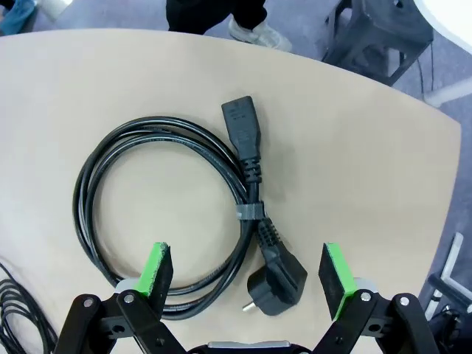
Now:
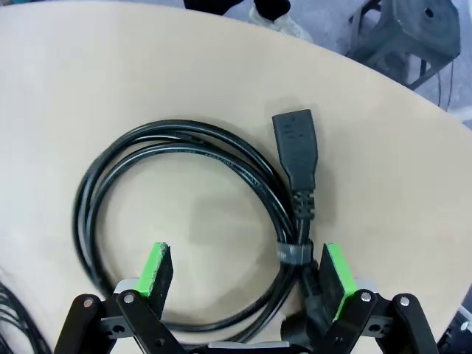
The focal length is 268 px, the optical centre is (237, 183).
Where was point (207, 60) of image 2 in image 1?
[170, 68]
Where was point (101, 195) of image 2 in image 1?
[95, 185]
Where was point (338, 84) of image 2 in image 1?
[276, 73]
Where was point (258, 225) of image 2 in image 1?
[220, 195]
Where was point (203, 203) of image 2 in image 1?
[175, 181]
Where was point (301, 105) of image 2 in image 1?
[246, 94]
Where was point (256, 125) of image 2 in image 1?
[212, 114]
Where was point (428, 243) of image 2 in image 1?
[381, 201]
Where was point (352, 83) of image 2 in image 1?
[288, 71]
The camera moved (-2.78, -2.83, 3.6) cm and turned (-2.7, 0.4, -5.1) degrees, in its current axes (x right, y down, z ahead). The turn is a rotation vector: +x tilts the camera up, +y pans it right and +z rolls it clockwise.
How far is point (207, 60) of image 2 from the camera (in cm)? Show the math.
Same point in image 1: (170, 68)
Lens distortion: too large to triangulate
Estimated depth: about 16.1 cm
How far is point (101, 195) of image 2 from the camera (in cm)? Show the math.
Same point in image 1: (95, 185)
Lens distortion: too large to triangulate
Estimated depth: about 16.7 cm
